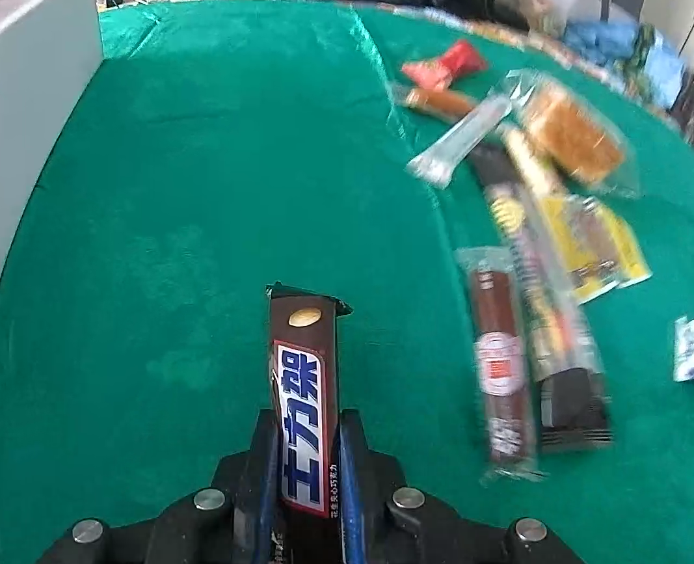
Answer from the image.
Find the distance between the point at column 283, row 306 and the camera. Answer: 11.5 centimetres.
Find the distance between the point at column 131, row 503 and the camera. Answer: 11.1 centimetres.
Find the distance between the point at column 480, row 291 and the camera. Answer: 18.3 centimetres.
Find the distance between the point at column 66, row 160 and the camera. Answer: 20.3 centimetres.
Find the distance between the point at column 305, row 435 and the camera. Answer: 9.9 centimetres.
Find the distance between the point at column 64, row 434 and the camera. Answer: 11.8 centimetres.
